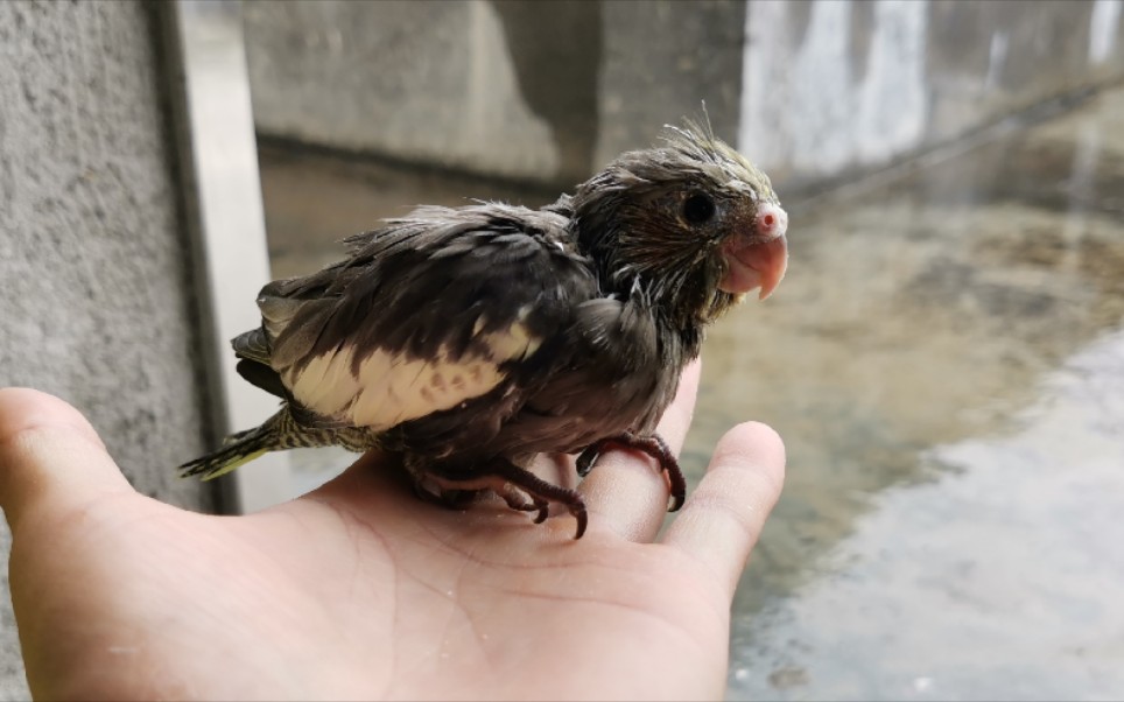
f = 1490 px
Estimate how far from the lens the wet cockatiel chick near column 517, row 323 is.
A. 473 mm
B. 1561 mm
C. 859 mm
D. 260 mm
D
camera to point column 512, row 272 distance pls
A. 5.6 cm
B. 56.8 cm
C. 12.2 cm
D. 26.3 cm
D
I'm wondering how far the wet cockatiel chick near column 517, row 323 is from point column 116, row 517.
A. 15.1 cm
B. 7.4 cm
B
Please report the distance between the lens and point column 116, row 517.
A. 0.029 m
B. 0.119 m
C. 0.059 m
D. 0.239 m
D
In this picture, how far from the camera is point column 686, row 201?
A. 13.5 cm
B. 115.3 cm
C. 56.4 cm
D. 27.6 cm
D
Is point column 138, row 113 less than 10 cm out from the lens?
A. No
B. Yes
A
